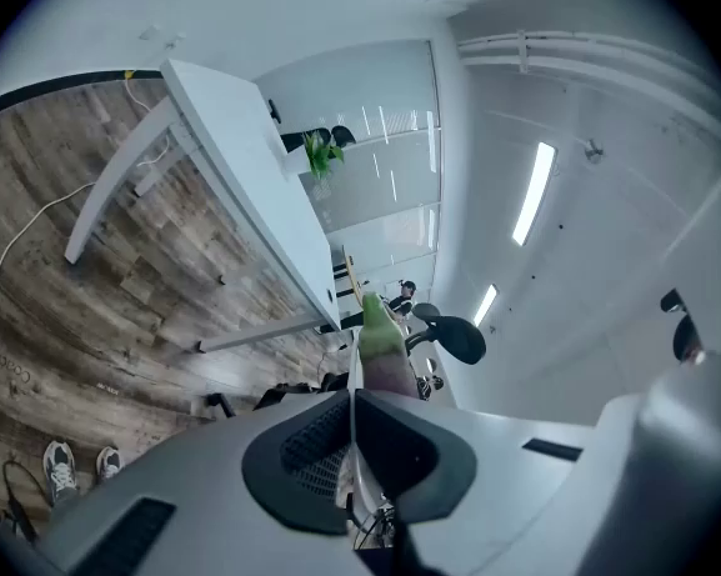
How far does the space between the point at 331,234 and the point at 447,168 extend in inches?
79.29

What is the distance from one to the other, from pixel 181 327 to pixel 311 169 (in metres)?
0.97

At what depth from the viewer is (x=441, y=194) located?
106.36 inches

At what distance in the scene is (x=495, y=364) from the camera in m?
3.42

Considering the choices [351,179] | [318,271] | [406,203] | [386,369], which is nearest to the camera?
[386,369]

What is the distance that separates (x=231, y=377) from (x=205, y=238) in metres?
0.94

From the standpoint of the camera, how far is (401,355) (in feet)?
0.40

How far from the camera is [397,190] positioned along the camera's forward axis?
2.57 meters

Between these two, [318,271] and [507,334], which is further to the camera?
[507,334]

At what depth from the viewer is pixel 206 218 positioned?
3.494 ft

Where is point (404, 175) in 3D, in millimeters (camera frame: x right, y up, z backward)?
(618, 1567, -2407)

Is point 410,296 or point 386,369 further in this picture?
point 410,296

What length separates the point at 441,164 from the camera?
232.2 cm

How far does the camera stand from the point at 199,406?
2.117ft

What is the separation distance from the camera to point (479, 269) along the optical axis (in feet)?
12.51

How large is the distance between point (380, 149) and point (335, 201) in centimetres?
91.7

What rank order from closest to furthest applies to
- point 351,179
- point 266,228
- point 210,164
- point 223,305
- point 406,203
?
point 210,164, point 266,228, point 223,305, point 351,179, point 406,203

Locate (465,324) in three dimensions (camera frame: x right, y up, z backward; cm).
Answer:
(28.4, -9.5, -47.0)

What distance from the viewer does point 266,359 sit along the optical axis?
1.35 meters

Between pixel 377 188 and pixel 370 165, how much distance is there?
1.113 feet

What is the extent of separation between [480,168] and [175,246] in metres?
3.68

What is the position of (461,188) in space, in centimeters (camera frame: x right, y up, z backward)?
(161.9, 160.0, -265.8)

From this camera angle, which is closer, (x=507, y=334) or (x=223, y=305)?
(x=223, y=305)
